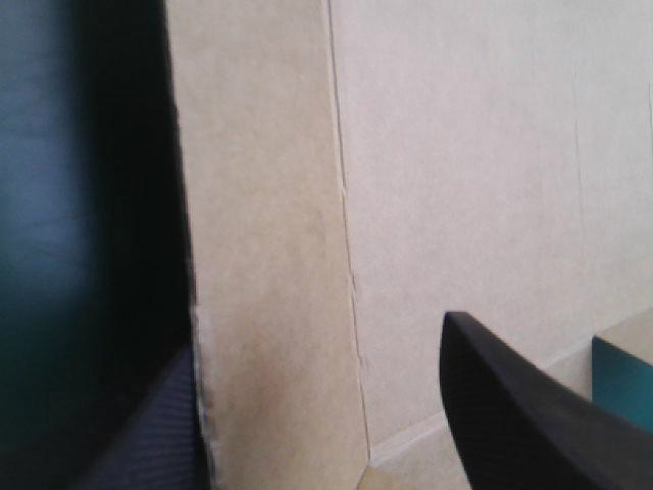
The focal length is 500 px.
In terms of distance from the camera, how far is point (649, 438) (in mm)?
68

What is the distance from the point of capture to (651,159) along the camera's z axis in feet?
1.176

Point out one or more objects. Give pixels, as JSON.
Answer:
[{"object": "box", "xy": [459, 153]}]

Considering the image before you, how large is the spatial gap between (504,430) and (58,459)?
67 millimetres

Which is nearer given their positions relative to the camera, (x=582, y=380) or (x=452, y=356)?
(x=452, y=356)

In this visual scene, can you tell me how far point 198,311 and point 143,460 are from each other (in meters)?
0.033

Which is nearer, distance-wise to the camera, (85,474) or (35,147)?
(85,474)

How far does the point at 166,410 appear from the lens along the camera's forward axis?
88mm

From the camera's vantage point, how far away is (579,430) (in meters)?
0.071

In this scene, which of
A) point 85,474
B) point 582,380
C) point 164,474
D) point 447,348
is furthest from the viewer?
point 582,380

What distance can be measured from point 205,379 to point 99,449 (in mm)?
40

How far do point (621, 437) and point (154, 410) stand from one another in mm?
69

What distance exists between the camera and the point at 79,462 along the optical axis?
6.4cm

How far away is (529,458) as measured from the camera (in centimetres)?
7.5

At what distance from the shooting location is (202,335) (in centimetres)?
10.6

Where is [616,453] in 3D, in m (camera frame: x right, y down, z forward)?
(0.037, 0.029, 0.064)

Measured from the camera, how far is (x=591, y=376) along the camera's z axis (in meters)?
0.318

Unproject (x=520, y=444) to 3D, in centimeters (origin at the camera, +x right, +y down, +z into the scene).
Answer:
(3.0, 3.4, 7.8)
